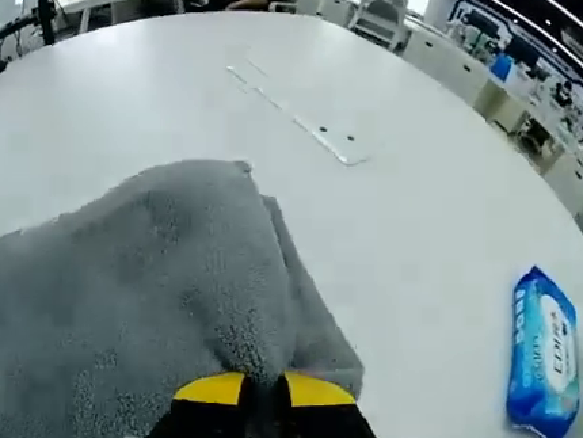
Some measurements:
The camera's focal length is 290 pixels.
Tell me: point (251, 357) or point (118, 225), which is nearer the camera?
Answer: point (251, 357)
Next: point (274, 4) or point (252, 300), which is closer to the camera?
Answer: Point (252, 300) is closer to the camera.
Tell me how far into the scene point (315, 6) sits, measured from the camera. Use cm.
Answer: Somewhere near 237.5 cm.
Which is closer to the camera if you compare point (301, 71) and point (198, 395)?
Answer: Going with point (198, 395).
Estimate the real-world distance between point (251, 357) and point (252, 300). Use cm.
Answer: I'd say 2.4 cm.
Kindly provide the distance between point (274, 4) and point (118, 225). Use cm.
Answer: Approximately 195.0 cm.
